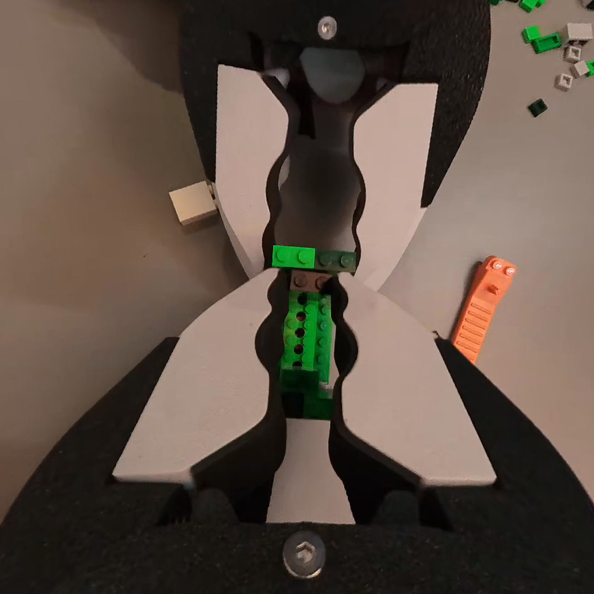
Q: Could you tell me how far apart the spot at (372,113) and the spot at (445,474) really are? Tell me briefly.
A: About 111 millimeters.
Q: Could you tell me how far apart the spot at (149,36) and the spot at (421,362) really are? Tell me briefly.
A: About 225 millimeters.
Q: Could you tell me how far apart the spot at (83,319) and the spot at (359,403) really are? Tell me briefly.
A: About 164 millimeters.
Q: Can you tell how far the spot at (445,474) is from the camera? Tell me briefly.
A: 62 millimeters from the camera.
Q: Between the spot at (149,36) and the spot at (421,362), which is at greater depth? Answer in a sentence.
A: The spot at (149,36) is further away.
